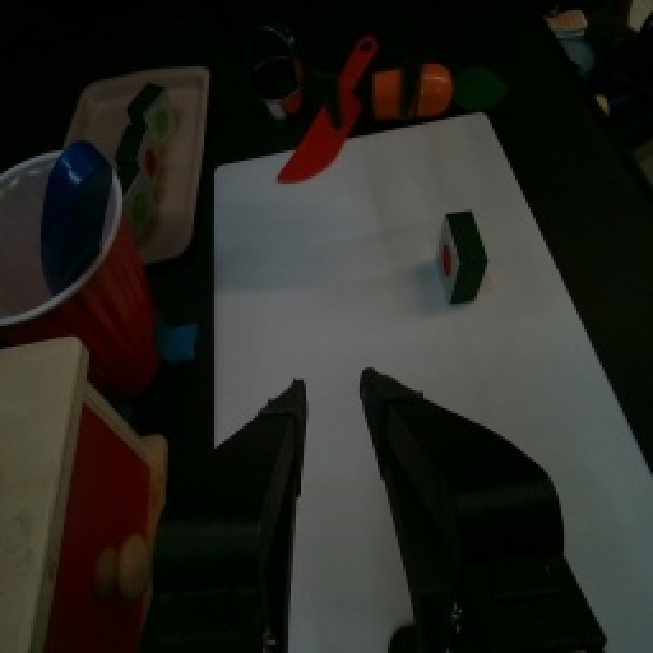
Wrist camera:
- sensor-to-orange toy food @ 401,90 distance: 0.361 m
- nearest to cam (the spot at 473,598|the spot at 373,570): the spot at 473,598
- point-to-point distance the spot at 24,445–the spot at 330,223: 0.238 m
- measured distance the spot at 182,220 to the red knife @ 332,141: 0.150 m
